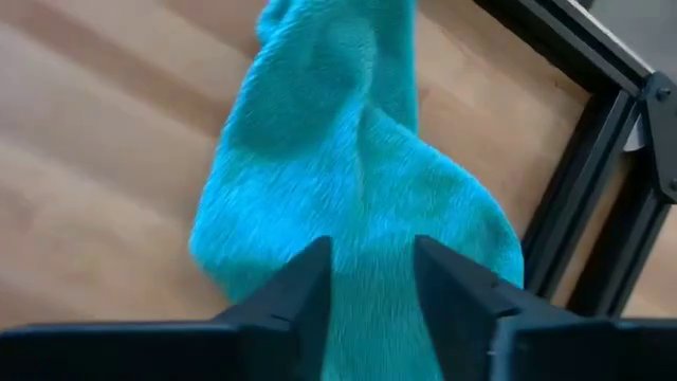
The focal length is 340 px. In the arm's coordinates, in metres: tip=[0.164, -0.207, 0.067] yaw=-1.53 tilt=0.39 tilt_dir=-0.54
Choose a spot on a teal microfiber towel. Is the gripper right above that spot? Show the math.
Teal microfiber towel: pixel (328, 170)
Where the gripper would land: (344, 227)
Offset right in the picture ≈ -0.007 m
Offset up in the picture ≈ 0.025 m
Picture right, in the arm's axes = (cos(yaw), sin(yaw)) = (cos(-1.53), sin(-1.53)) = (0.041, -0.999)
Picture up, in the arm's axes = (-sin(yaw), cos(yaw)) = (0.999, 0.041)
Move = offset right * picture right + offset up * picture up = -0.007 * (0.041, -0.999) + 0.025 * (0.999, 0.041) = (0.025, 0.008) m
New position = tip + move = (0.164, -0.207) + (0.025, 0.008) = (0.189, -0.199) m
Length of the move = sqrt(0.025^2 + 0.008^2) = 0.026 m
Lined up (within 0.02 m)? 0.026 >= 0.02, so no
